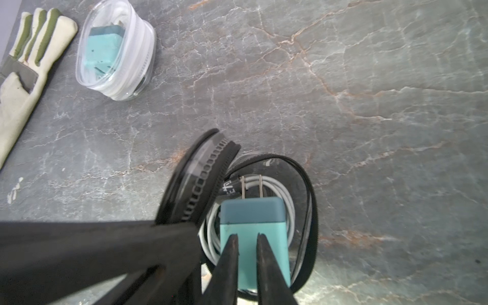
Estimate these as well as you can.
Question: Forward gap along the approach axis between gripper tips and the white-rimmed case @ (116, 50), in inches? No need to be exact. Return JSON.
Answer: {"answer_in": 6}

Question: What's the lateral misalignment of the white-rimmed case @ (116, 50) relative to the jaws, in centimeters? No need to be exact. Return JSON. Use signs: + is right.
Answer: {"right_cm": -14}

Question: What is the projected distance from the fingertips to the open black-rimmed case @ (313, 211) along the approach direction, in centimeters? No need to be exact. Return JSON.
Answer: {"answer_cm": 3}

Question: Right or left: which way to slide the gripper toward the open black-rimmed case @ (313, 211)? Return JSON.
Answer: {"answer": "right"}

